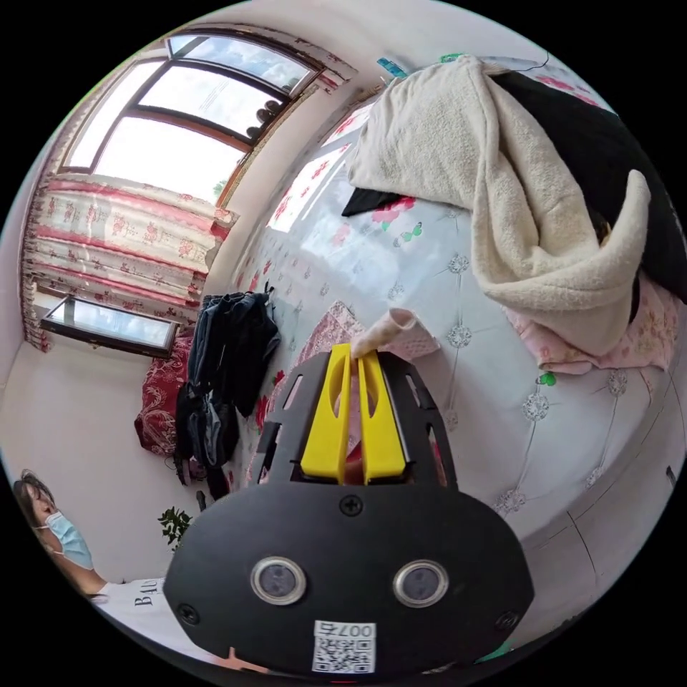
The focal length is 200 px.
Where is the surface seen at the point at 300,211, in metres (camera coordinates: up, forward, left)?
(0.667, 0.818, 0.196)

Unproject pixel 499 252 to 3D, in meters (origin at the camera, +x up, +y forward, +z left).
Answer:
(0.112, 0.171, -0.183)

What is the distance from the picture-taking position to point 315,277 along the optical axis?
0.560 meters

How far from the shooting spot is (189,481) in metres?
1.031

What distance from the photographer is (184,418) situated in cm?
69.5

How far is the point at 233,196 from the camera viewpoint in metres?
1.128

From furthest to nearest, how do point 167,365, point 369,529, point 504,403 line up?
point 167,365 > point 504,403 > point 369,529

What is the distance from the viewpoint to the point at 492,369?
20.9cm

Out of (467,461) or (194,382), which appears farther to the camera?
(194,382)

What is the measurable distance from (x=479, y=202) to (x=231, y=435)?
1104 millimetres

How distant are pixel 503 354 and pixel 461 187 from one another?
24.7cm

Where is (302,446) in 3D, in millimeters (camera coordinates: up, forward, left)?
(-34, 66, 14)

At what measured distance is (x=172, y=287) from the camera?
1.268 meters

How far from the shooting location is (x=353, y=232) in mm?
475

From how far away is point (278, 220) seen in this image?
1.067 meters

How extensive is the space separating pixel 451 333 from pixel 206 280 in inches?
72.78

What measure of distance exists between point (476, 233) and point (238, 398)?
79.3 cm

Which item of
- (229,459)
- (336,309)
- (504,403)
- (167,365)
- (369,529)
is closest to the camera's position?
(369,529)

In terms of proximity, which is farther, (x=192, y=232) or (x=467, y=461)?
(x=192, y=232)

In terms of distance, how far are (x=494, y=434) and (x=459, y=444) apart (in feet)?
0.155

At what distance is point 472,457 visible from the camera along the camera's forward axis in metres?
0.200

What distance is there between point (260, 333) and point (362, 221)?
44.4 cm

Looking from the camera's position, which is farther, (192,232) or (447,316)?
(192,232)
